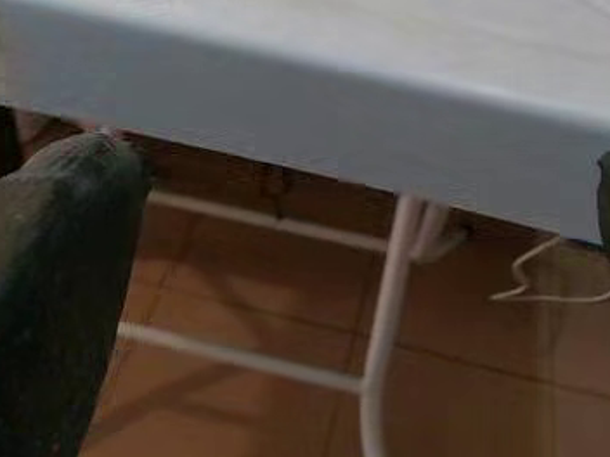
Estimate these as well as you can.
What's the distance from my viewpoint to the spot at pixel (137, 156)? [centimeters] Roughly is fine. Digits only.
10
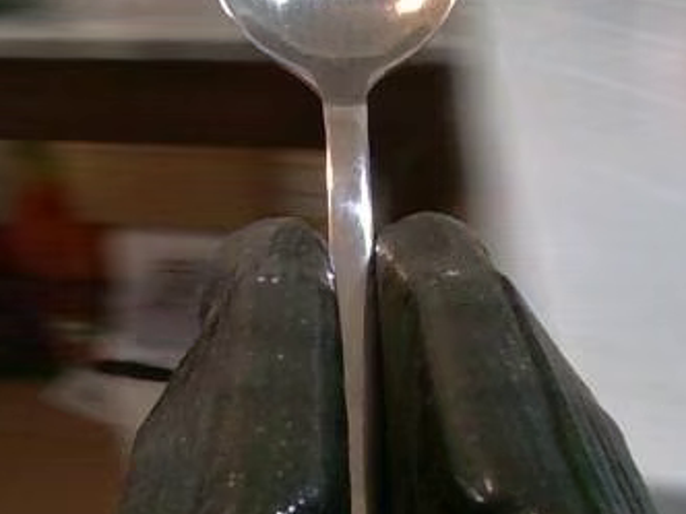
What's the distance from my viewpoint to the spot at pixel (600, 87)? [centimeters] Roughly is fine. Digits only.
46
